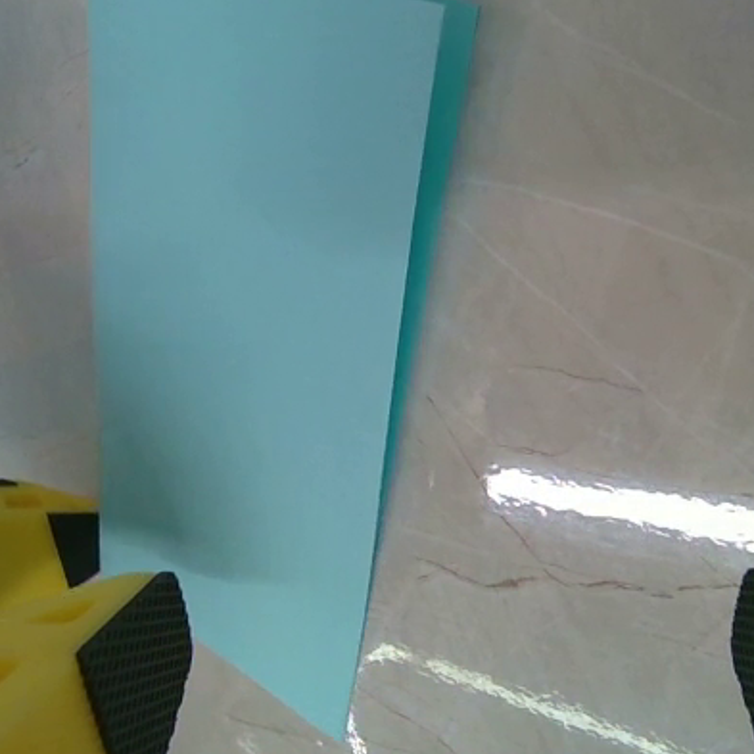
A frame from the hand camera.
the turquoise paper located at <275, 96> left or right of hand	Left
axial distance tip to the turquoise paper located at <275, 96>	8.7 centimeters
